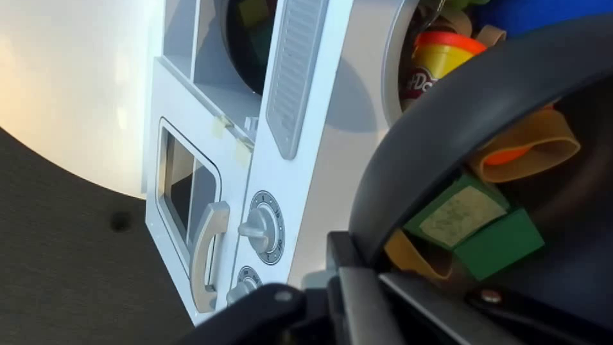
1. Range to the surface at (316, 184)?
Depth: 11.9 inches.
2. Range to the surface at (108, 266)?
Depth: 64.5 inches.
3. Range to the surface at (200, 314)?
Depth: 18.6 inches.
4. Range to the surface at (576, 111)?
Depth: 7.8 inches.
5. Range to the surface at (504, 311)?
Depth: 4.7 inches.
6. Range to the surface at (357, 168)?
Depth: 12.3 inches.
